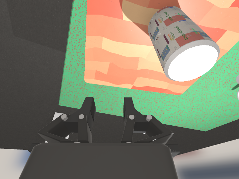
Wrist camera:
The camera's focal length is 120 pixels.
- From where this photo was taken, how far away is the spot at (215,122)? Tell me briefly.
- That's 61.7 cm.
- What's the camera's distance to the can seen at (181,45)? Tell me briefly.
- Maybe 13.7 cm.
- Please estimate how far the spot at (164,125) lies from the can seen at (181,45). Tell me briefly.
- Roughly 256.1 cm.
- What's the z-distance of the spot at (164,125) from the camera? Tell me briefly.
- 242.4 cm.
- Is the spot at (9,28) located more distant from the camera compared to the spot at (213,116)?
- Yes.
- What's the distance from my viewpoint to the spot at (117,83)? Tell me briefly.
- About 35.4 cm.
